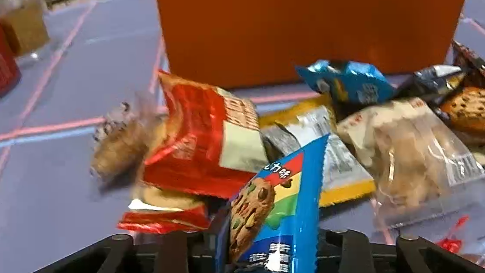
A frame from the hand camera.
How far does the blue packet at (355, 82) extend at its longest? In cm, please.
6.8 centimeters.
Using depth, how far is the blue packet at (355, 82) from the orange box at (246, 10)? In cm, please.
9.8 centimeters.
